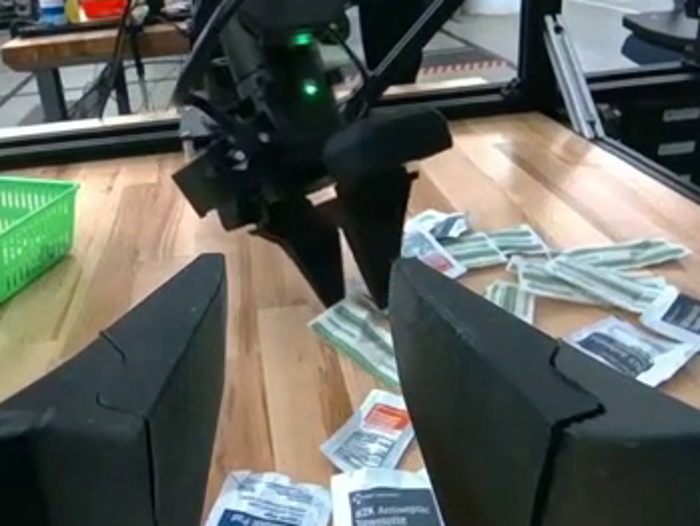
Query: A stop to keep the white packet located at <370, 442> from being dragged toward the gripper should go on which side of the white packet located at <370, 442>, right or left, in the camera's view?
A: left
B: right
Result: A
Query: Sweeping upward from the bottom border of the picture, would the white packet located at <370, 442> be reached after the green-and-white strip packet located at <352, 326>?
A: no
B: yes
Result: A
